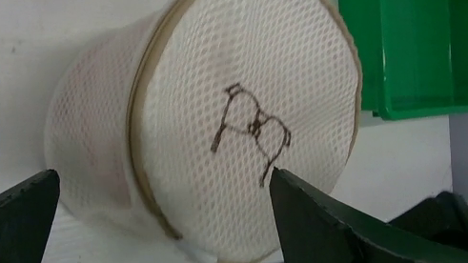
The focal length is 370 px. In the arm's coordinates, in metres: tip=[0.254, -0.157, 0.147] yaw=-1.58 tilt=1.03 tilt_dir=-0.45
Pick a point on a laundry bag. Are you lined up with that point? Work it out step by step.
Laundry bag: pixel (178, 110)
Where the gripper would land if lowered vertically: (150, 171)
Offset right in the image ≈ 0.011 m
Offset up in the image ≈ 0.026 m
Image right, in the arm's axes = (cos(yaw), sin(yaw)) = (cos(-1.58), sin(-1.58)) = (-0.009, -1.000)
Image up, in the arm's axes = (-sin(yaw), cos(yaw)) = (1.000, -0.009)
Move = offset right × image right + offset up × image up = 0.011 × (-0.009, -1.000) + 0.026 × (1.000, -0.009) = (0.026, -0.011) m
New position = tip + move = (0.254, -0.157) + (0.026, -0.011) = (0.280, -0.168) m
Distance to move = √(0.026² + (-0.011)²) = 0.028 m
Lined up (within 0.02 m)? 0.028 ≥ 0.02, so no
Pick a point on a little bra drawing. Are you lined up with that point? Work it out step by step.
Little bra drawing: pixel (244, 117)
Where the gripper would land if lowered vertically: (150, 171)
Offset right in the image ≈ 0.051 m
Offset up in the image ≈ 0.023 m
Image right, in the arm's axes = (cos(yaw), sin(yaw)) = (cos(-1.58), sin(-1.58)) = (-0.009, -1.000)
Image up, in the arm's axes = (-sin(yaw), cos(yaw)) = (1.000, -0.009)
Move = offset right × image right + offset up × image up = 0.051 × (-0.009, -1.000) + 0.023 × (1.000, -0.009) = (0.023, -0.051) m
New position = tip + move = (0.254, -0.157) + (0.023, -0.051) = (0.277, -0.208) m
Distance to move = √(0.023² + (-0.051)²) = 0.056 m
Lined up (within 0.02 m)? 0.056 ≥ 0.02, so no
